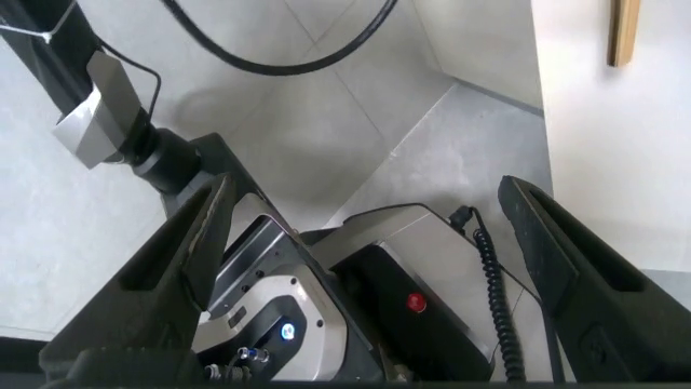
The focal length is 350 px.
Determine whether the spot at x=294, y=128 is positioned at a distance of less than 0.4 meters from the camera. no
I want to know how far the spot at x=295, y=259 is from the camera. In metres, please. 0.420 meters
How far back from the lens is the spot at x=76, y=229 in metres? 0.635 meters
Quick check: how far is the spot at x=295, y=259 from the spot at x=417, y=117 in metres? 0.693 meters
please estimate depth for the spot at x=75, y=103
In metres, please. 0.384 meters
